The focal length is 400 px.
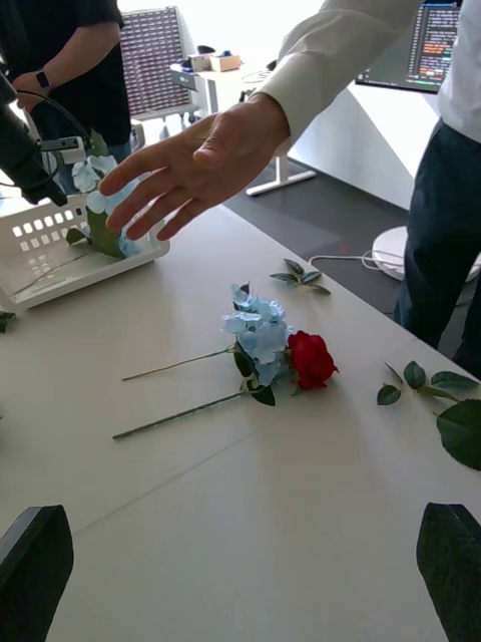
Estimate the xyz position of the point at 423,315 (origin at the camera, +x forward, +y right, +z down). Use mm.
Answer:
(1097, 525, -19)

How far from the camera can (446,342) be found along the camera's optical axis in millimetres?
1674

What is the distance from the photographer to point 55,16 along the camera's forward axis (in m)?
1.12

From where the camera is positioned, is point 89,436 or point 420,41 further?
point 420,41

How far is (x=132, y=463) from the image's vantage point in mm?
529

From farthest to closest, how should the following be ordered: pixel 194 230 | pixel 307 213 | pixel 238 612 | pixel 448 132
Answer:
1. pixel 307 213
2. pixel 194 230
3. pixel 448 132
4. pixel 238 612

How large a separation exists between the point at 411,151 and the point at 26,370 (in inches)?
93.24

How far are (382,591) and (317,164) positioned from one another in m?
3.08

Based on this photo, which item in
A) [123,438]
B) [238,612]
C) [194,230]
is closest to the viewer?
[238,612]

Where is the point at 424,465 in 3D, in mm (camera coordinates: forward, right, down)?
(492, 237, 181)

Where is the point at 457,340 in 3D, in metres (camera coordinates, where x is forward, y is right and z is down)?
(1.677, 0.951, 0.078)

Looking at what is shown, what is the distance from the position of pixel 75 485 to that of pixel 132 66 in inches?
182.89

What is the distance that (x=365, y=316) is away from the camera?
0.71 metres

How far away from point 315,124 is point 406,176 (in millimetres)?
866

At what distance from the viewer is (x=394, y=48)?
1.65m

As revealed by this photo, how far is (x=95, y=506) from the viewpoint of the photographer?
1.605 ft

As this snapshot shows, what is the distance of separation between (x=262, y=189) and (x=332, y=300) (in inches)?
93.21

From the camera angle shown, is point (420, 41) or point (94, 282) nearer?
point (94, 282)

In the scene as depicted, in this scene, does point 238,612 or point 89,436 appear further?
point 89,436

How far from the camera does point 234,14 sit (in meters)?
3.10

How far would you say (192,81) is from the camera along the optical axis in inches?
117.30

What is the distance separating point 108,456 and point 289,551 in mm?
266

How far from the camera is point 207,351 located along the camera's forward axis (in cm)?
67.9
